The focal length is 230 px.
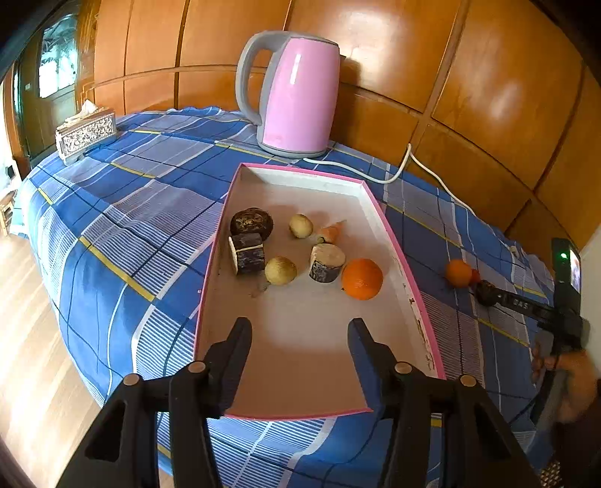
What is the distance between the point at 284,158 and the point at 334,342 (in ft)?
1.088

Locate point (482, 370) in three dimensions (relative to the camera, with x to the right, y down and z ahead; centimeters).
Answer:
(21.4, 12.6, 18.1)

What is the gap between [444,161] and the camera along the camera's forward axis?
443 millimetres

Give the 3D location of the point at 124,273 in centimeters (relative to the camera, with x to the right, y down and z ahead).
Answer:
(-16.7, 1.2, 17.7)

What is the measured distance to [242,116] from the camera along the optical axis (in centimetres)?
52.4

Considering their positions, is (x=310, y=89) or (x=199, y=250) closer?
(x=199, y=250)

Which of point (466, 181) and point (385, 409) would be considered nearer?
point (385, 409)

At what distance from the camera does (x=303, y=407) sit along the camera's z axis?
13.9 centimetres

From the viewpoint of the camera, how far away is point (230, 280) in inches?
7.82

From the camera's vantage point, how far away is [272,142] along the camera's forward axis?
0.376 metres

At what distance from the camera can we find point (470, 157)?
40.3 centimetres

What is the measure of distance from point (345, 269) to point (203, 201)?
0.196 meters

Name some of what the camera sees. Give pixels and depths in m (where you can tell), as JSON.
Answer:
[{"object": "patterned tissue box", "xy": [86, 133]}, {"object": "pink-rimmed white tray", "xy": [375, 241], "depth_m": 0.273}, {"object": "pink kettle", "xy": [297, 94], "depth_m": 0.309}, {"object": "dark round fruit", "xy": [251, 223], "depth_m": 0.220}]

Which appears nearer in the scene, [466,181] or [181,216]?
[181,216]

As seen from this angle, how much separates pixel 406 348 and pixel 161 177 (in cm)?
39.3

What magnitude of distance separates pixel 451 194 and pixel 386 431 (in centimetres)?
51.4

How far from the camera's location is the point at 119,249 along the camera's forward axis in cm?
19.2

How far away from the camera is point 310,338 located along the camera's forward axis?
0.177 meters
